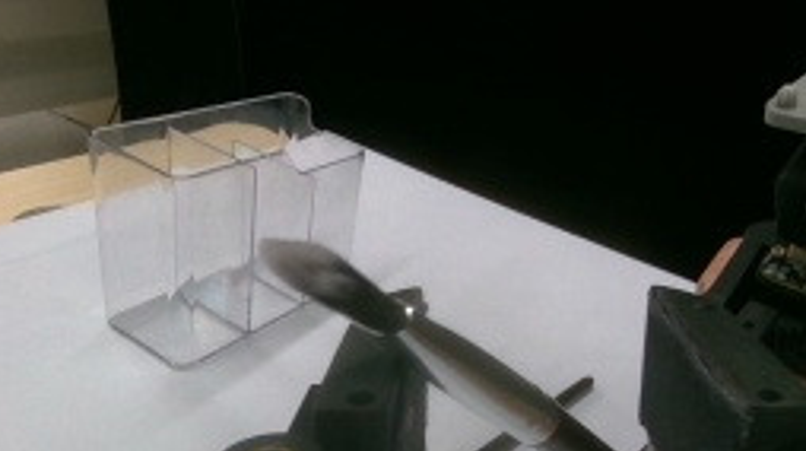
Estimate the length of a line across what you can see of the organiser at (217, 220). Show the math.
Actual size ~ 13.2 cm
Opposite edges: (101, 254), (357, 208)
Size in pixels = sqrt((357 - 101)**2 + (254 - 208)**2) = 260 px
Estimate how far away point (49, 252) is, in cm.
38.6
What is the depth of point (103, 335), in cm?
33.8
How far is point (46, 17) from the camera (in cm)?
140.8
